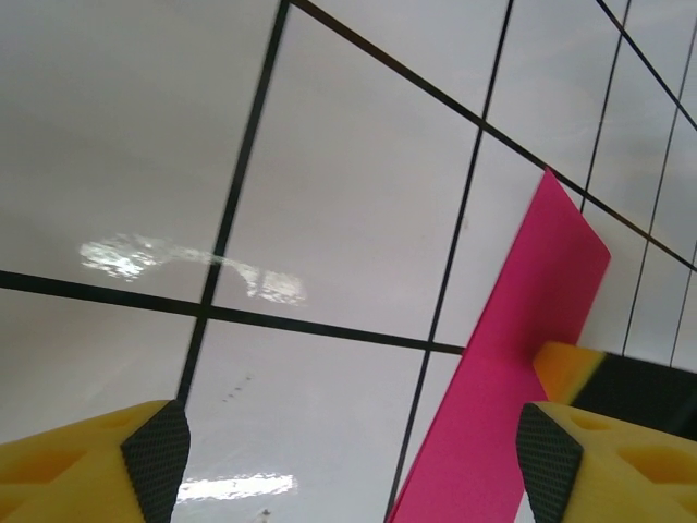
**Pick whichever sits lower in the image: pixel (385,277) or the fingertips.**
the fingertips

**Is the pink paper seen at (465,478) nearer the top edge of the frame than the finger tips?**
no

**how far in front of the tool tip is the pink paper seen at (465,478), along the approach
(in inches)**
2.9 inches

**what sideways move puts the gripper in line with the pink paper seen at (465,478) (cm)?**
right by 5.7 centimetres

